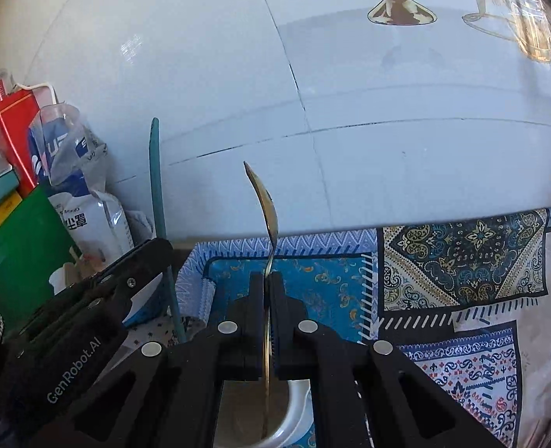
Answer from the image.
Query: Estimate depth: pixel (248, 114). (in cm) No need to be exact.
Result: 20 centimeters
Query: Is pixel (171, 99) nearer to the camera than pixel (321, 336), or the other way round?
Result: pixel (321, 336)
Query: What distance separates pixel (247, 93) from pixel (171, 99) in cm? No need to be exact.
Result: 8 centimeters
